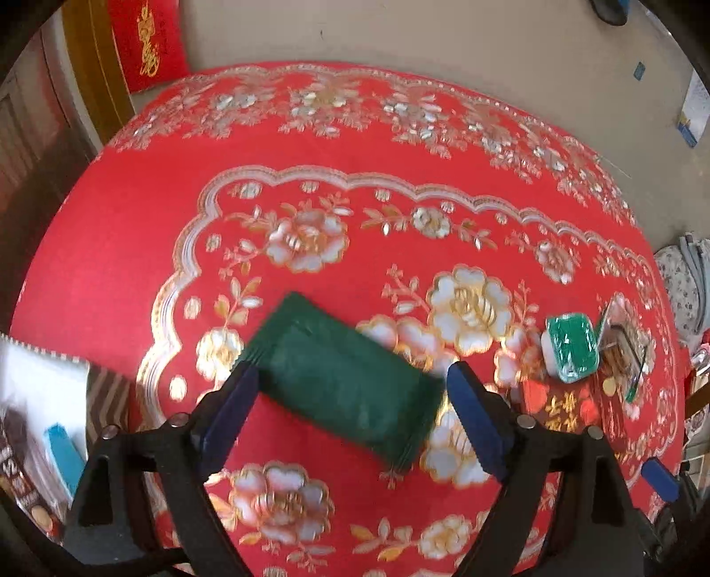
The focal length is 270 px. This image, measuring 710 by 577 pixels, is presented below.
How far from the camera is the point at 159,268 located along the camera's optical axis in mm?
141

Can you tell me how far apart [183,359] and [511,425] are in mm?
149

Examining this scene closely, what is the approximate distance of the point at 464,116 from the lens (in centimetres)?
27.0

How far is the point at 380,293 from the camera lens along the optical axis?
151 mm

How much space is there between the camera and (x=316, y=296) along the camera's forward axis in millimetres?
145

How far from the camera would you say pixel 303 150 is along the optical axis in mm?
198

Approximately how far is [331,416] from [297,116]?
10.11 inches

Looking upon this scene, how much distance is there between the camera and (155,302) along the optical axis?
132 millimetres

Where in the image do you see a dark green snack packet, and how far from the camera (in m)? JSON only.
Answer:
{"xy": [346, 382], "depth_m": 0.120}

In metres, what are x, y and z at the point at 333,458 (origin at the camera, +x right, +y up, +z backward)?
(-0.008, -0.077, -0.111)

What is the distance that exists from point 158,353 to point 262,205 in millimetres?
114

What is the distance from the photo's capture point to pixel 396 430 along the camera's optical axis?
115 mm

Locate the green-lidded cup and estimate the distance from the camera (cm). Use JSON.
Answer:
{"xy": [570, 349], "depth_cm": 13.0}

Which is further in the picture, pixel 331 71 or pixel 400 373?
pixel 331 71

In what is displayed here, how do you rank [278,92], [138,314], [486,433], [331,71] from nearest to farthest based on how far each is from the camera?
[486,433] → [138,314] → [278,92] → [331,71]

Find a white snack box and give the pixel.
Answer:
(40,422)

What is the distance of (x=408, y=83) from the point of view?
0.982 feet

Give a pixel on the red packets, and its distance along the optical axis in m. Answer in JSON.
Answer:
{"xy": [564, 406], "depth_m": 0.112}

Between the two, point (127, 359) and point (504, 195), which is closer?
point (127, 359)

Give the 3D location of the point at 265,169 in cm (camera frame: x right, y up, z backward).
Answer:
(-6.6, 9.3, -18.5)

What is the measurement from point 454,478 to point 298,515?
0.080m
